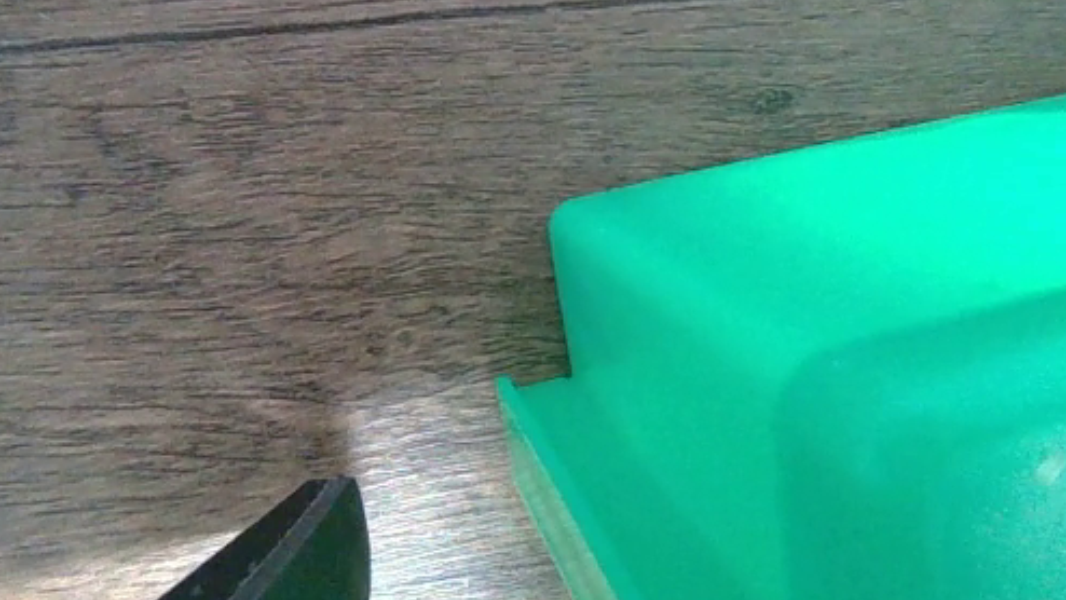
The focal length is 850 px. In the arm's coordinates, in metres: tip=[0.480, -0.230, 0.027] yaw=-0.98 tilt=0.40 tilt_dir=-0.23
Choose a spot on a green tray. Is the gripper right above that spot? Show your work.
Green tray: at (857, 387)
Going straight down, the gripper lands at: (576, 509)
Error right in the picture ≈ 0.005 m
Error up in the picture ≈ 0.030 m
Picture right, in the arm's axes = (cos(yaw), sin(yaw)) = (cos(-0.98), sin(-0.98)) = (0.557, -0.830)
Picture up, in the arm's axes = (-sin(yaw), cos(yaw)) = (0.830, 0.557)
Move = error right * picture right + error up * picture up = 0.005 * (0.557, -0.830) + 0.030 * (0.830, 0.557) = (0.028, 0.013) m
New position = tip + move = (0.480, -0.230) + (0.028, 0.013) = (0.508, -0.217) m
Distance to move = sqrt(0.028^2 + 0.013^2) = 0.031 m
Lined up (within 0.02 m)? 0.031 >= 0.02, so no
